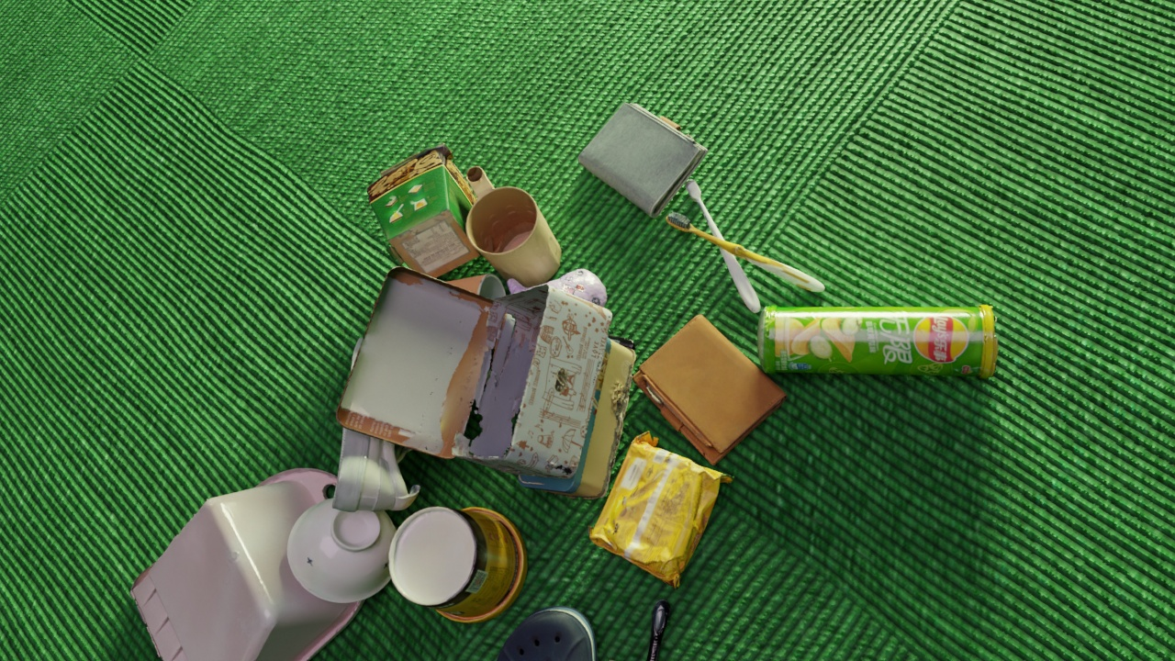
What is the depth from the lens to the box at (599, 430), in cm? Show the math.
Edges: (631, 340), (531, 488)
Physical span across the view ≈ 18.7 cm
Span in the image = √((631 − 531)² + (488 − 340)²) = 179 px
Focal length ≈ 840 px
Distance from the camera = focal length × physical span ÷ span in the image = 840 × 18.7 ÷ 179 = 87.8 cm
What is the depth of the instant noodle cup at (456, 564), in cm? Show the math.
Edges: (388, 564), (526, 564)
Physical span across the view ≈ 14.0 cm
Span in the image = 526 − 388 = 138 px
Distance from the camera = focal length × physical span ÷ span in the image = 840 × 14.0 ÷ 138 = 85.2 cm
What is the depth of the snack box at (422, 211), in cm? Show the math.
Edges: (406, 158), (455, 268)
Physical span across the view ≈ 14.1 cm
Span in the image = √((455 − 406)² + (268 − 158)²) = 120 px
Distance from the camera = focal length × physical span ÷ span in the image = 840 × 14.1 ÷ 120 = 98.7 cm
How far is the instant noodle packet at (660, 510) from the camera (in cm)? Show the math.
Edges: (684, 457), (631, 563)
Physical span across the view ≈ 12.0 cm
Span in the image = √((684 − 631)² + (563 − 457)²) = 119 px
Distance from the camera = focal length × physical span ÷ span in the image = 840 × 12.0 ÷ 119 = 84.7 cm
